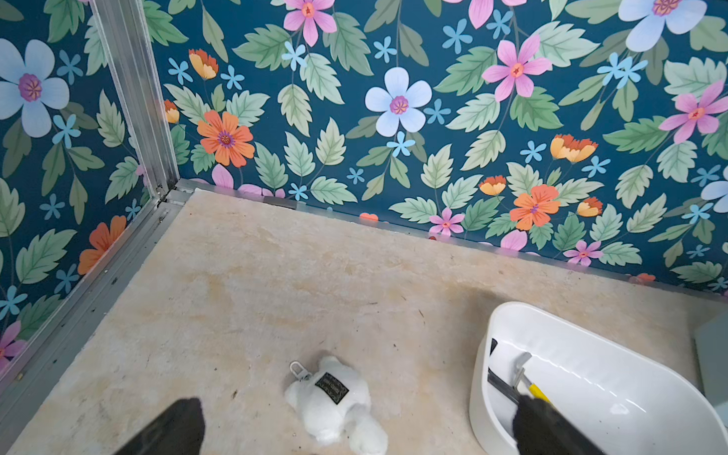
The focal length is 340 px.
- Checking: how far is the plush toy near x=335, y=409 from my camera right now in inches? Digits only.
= 12
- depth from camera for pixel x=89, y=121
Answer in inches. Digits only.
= 16
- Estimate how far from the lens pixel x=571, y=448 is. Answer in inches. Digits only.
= 3
